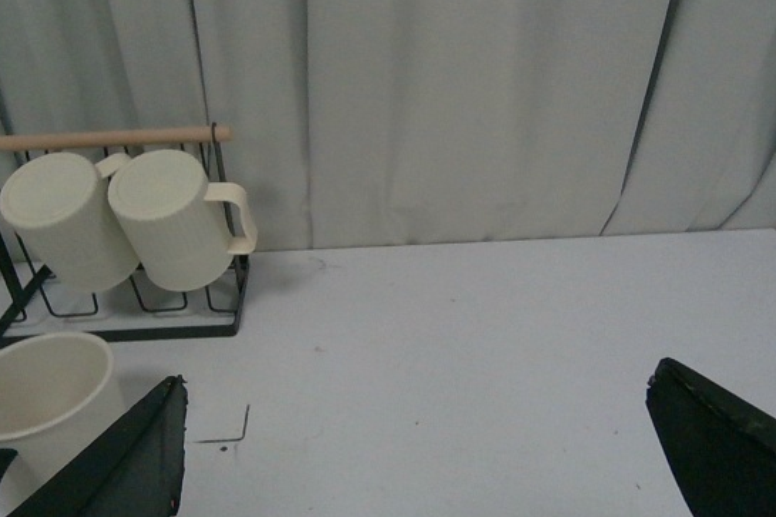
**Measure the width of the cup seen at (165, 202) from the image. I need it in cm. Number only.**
9.2

